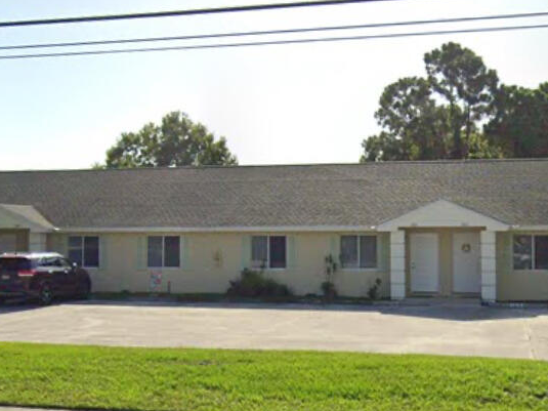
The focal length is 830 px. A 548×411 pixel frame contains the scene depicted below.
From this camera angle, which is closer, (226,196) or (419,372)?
(419,372)

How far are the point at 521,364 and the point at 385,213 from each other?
17.1 metres

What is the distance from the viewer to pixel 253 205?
30860 millimetres

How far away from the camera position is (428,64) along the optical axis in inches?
2489

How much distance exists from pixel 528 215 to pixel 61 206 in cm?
1759

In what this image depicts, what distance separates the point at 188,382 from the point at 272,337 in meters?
5.83

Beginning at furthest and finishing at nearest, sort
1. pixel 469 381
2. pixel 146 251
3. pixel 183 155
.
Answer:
pixel 183 155 > pixel 146 251 > pixel 469 381

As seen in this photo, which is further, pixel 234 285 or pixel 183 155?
pixel 183 155

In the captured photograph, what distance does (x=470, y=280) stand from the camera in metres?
28.1

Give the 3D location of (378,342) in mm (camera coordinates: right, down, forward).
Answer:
(2009, 2648, 16005)

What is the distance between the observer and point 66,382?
11136 mm

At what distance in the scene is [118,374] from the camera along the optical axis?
11640 millimetres

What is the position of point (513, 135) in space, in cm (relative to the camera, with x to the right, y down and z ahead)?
(1628, -472, 5712)

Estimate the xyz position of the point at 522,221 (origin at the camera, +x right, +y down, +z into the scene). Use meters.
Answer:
(8.20, 0.55, 27.63)

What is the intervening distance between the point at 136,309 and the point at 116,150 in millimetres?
48882

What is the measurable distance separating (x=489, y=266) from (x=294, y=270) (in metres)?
6.66

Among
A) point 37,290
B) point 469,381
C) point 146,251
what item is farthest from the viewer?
point 146,251

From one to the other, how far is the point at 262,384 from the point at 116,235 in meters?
21.0

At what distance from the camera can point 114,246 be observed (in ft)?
102

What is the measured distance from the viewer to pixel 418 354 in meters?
14.0

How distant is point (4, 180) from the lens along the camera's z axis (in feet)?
118

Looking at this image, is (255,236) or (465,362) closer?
(465,362)

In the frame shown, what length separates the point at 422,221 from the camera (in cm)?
2687
